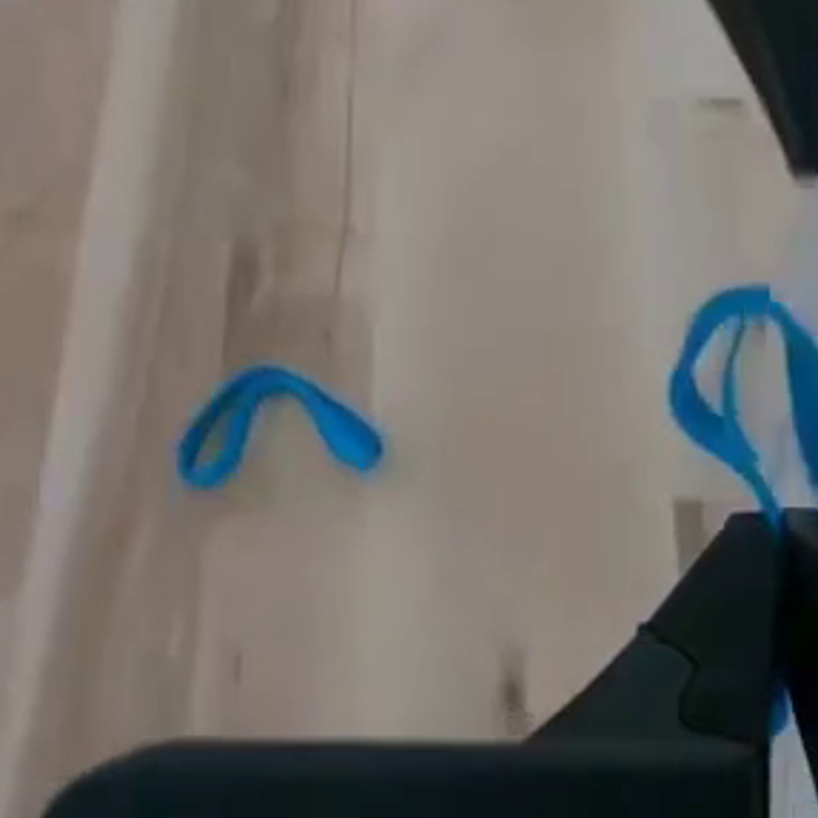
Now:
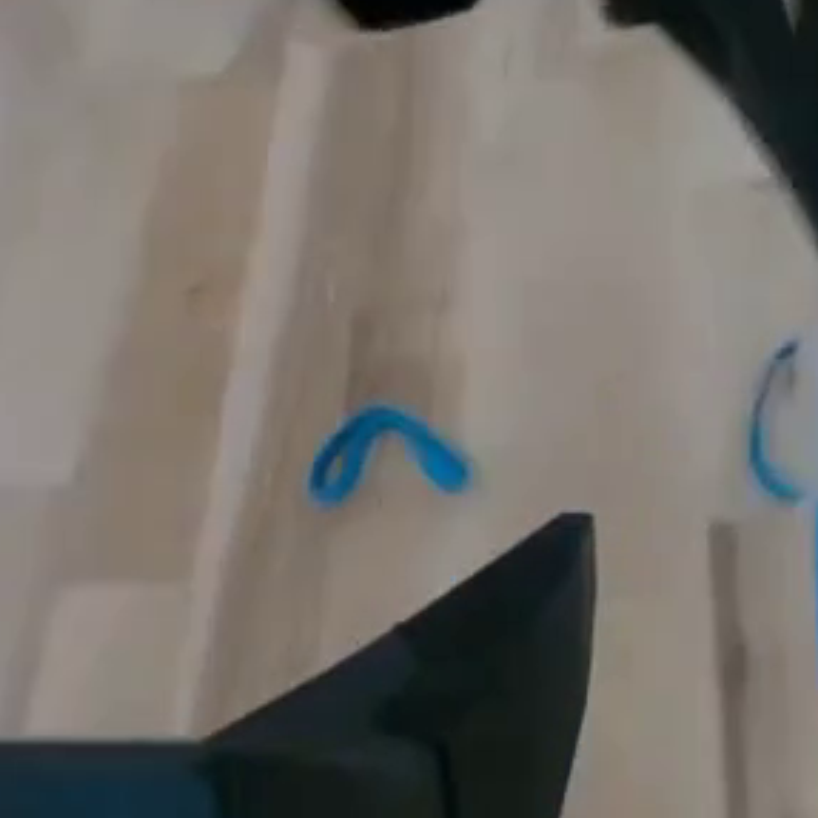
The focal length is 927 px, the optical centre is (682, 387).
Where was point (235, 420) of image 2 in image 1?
[75, 382]
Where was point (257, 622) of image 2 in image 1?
[112, 641]
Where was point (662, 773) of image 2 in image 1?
hidden
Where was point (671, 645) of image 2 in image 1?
hidden
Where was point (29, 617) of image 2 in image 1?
out of view
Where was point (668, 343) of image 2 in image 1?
[620, 287]
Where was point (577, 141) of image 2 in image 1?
[504, 43]
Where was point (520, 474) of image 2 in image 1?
[445, 446]
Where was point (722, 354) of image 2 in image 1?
[684, 301]
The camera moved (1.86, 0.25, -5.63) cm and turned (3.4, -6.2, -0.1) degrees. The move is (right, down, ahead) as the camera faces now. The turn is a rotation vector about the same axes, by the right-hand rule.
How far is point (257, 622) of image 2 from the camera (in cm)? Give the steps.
Match in image 1: (112, 641)
Lens distortion: small
Corrected for the turn = (112, 641) rotated by (-3.4, 6.2, 0.1) degrees = (233, 684)
Parallax in y = 684 − 622 = 62 px
Pixels from centre = 684 − 387 = 297 px
Depth = (focal length × move down − pixels from centre × move ahead) / parallax = (927 × 0.25 − 297 × (-5.63)) / 62 = (231.75 − (-1672.11)) / 62 = 1903.86 / 62 = 30.7 cm
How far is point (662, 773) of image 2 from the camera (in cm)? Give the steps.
Match in image 1: hidden, so can't triangulate
Estimated depth ≈ 30.0 cm
